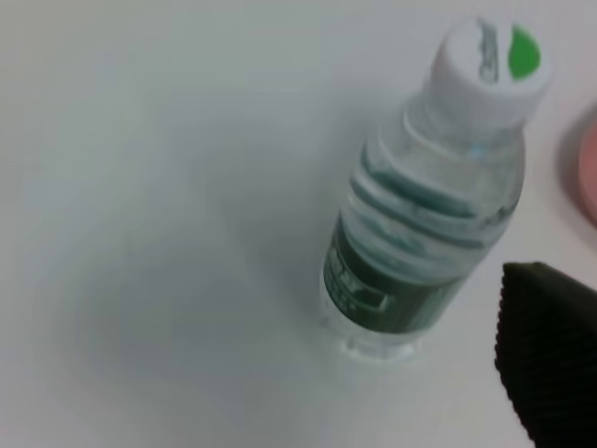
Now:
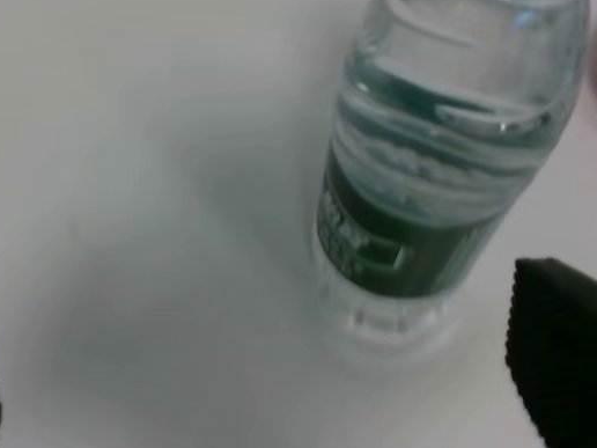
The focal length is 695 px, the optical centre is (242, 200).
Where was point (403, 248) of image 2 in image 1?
[386, 296]
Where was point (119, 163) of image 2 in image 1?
[169, 202]
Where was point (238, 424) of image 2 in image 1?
[250, 419]
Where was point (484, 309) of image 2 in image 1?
[450, 346]
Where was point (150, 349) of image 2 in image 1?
[185, 354]
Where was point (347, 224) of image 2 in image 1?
[347, 274]
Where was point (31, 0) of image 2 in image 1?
[105, 58]
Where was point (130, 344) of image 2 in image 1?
[169, 349]
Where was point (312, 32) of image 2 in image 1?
[332, 105]
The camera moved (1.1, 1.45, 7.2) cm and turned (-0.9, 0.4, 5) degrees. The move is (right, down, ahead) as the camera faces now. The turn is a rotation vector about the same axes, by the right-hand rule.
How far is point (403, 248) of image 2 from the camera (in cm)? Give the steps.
Match in image 1: (386, 296)
Lens distortion: small
Corrected for the turn = (386, 296) rotated by (0.9, -0.4, -5) degrees = (388, 272)
Shift in y = 272 − 248 = 24 px
Pixels from centre = 272 − 200 = 72 px
Depth = (focal length × move down − pixels from centre × move ahead) / shift = (695 × 1.45 − 72 × 7.2) / 24 = (1007.75 − 518.4) / 24 = 489.35 / 24 = 20.4 cm
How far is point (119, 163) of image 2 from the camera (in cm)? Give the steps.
Match in image 1: (169, 202)
Lens distortion: small
Corrected for the turn = (169, 202) rotated by (0.9, -0.4, -5) degrees = (164, 198)
Shift in x = 164 − 119 = 45 px
Pixels from centre = 164 − 242 = -78 px
Depth = (focal length × move right − pixels from centre × move ahead) / shift = (695 × 1.1 − (-78) × 7.2) / 45 = (764.5 − (-561.6)) / 45 = 1326.1 / 45 = 29.5 cm
